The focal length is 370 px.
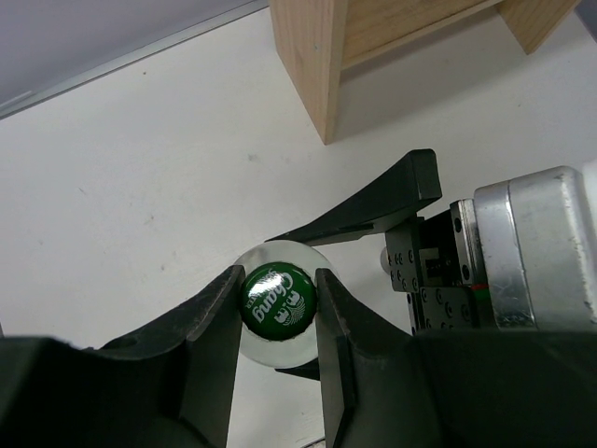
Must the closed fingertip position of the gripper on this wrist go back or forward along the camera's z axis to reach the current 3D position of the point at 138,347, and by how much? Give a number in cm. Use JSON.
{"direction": "back", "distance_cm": 8.3}

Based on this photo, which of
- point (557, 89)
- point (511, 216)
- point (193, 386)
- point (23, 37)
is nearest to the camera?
point (193, 386)

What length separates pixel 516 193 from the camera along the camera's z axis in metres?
0.125

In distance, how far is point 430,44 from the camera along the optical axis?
0.641 meters

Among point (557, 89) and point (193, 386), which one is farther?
point (557, 89)

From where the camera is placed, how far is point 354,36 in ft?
1.365

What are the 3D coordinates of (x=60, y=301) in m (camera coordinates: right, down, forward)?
(-0.382, 0.118, 0.588)

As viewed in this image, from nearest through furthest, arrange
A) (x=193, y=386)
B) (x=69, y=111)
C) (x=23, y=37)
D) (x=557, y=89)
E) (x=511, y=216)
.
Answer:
1. (x=193, y=386)
2. (x=511, y=216)
3. (x=23, y=37)
4. (x=557, y=89)
5. (x=69, y=111)

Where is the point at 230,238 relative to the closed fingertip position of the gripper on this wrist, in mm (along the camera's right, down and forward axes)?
(-98, -2, 446)

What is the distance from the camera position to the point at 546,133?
0.598m

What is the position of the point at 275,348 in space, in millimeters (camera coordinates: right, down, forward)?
(-9, 56, 171)

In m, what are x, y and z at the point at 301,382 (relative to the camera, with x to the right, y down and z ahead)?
(0.011, 0.229, 0.545)

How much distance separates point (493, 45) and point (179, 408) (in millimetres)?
765

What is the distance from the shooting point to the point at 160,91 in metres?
0.653

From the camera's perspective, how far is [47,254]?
0.605 m

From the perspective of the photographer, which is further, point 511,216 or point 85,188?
point 85,188

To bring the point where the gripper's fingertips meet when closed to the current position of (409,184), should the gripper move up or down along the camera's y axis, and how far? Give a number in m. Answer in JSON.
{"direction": "up", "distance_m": 0.036}

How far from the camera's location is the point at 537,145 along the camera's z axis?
59.5 cm

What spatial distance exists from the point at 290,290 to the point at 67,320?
1.944 ft

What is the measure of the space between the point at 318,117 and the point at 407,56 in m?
0.221

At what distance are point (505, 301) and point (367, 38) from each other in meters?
0.375

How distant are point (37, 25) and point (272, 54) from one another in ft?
1.208

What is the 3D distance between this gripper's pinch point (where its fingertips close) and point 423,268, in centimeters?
8.3

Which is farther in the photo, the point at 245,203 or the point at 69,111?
the point at 69,111

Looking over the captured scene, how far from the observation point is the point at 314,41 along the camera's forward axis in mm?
403

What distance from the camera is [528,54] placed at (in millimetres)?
611

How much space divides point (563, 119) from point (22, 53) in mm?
892
